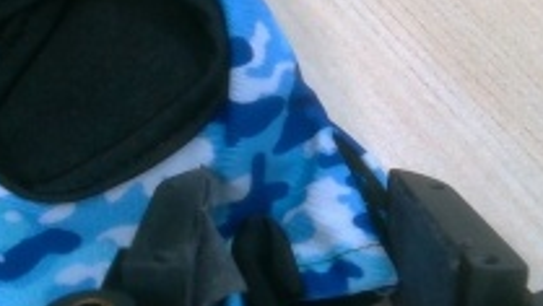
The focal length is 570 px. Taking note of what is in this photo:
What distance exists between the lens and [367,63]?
5.11 inches

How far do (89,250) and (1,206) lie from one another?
0.051ft

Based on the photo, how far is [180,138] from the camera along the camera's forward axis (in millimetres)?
87

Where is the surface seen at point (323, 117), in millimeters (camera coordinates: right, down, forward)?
(8, -6, 93)

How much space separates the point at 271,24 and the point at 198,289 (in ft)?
0.138

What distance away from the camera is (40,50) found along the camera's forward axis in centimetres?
9.3

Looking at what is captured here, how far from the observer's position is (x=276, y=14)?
0.444 feet

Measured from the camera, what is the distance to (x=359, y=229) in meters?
0.086

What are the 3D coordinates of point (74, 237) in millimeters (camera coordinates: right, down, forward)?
(-31, 13, 87)

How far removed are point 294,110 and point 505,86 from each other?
61mm

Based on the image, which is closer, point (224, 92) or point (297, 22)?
point (224, 92)

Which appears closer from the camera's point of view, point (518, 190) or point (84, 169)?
point (84, 169)

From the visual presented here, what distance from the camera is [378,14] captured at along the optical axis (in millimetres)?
135

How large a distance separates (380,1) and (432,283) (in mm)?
82

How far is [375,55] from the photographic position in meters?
0.131

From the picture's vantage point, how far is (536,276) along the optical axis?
111 mm

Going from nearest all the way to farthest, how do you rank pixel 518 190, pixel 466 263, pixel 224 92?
pixel 466 263
pixel 224 92
pixel 518 190

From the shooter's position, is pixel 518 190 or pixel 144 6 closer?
pixel 144 6

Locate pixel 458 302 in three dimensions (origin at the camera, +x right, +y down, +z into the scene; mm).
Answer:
(22, 18, 67)

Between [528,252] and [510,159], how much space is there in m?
0.020

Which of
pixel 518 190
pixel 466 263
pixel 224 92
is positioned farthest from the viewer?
pixel 518 190

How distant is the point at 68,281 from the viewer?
86 millimetres

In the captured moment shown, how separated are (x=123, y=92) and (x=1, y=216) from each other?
0.090 feet
